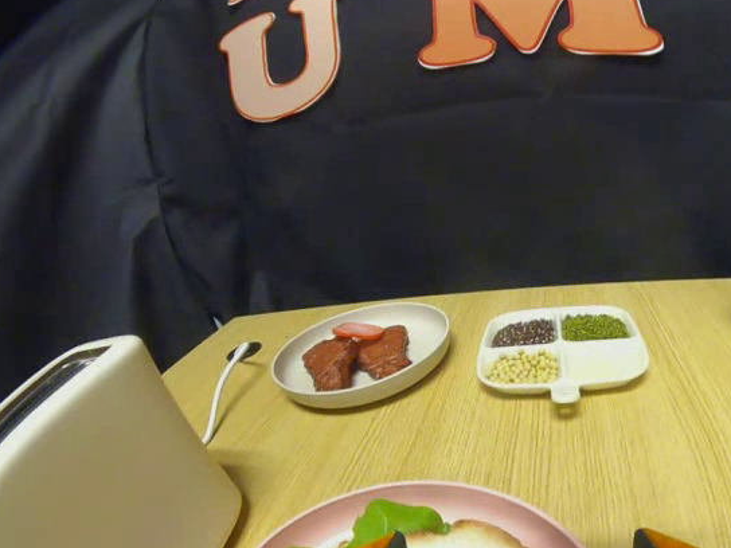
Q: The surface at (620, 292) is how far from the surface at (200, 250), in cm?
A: 92 centimetres
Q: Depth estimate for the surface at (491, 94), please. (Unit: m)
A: 0.63 metres
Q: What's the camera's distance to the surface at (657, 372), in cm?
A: 33 centimetres
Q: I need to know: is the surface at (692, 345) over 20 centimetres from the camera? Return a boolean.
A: true
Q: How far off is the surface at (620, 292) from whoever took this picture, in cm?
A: 53 centimetres
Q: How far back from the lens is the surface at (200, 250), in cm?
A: 104 centimetres
